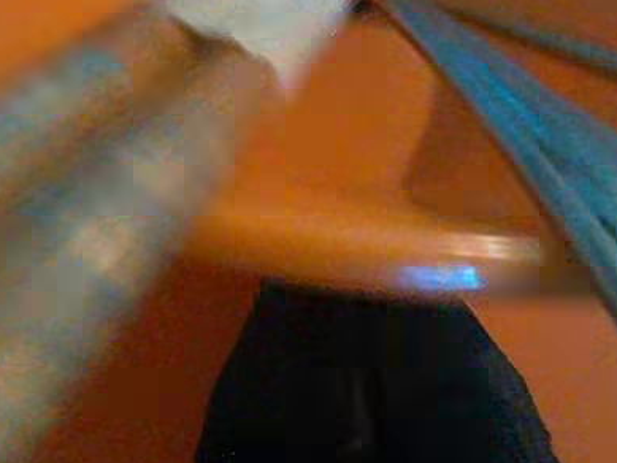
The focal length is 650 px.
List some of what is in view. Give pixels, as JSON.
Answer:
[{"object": "chopsticks", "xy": [256, 16]}, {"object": "metal fork", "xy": [540, 160]}]

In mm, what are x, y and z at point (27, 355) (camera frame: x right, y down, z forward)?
(-23, 10, 53)

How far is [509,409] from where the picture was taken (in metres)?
0.063

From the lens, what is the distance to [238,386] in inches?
2.59

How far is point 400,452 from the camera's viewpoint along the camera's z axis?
61mm

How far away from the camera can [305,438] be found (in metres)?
0.061

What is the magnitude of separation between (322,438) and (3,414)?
0.091 ft

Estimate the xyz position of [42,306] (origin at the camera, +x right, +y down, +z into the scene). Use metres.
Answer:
(-0.023, 0.006, 0.055)

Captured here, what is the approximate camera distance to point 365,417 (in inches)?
2.45

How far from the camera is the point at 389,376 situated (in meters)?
0.064

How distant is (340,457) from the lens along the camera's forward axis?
0.198 feet

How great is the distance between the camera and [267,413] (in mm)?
63
